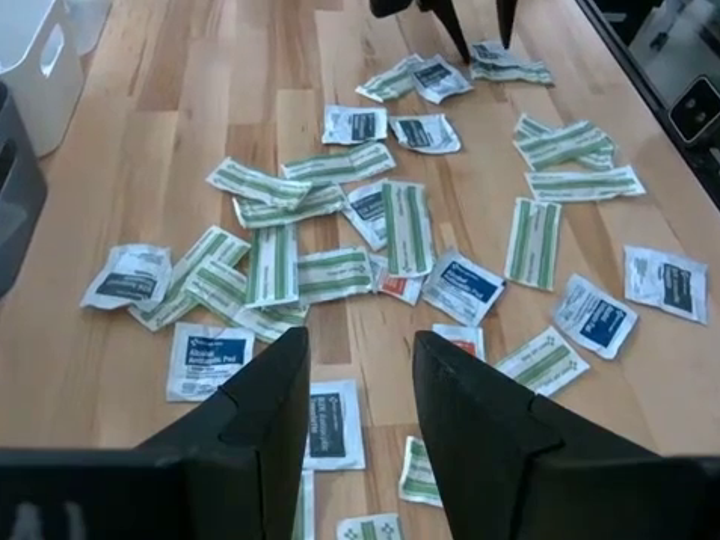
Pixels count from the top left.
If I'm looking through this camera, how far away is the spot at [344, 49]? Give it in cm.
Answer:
50 cm.
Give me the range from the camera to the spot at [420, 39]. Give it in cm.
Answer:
52 cm.
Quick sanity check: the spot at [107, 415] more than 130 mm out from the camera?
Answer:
Yep.
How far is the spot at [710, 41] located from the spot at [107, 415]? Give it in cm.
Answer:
302 cm.
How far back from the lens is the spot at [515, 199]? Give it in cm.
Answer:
40 cm.
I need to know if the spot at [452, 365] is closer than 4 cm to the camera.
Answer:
Nope.
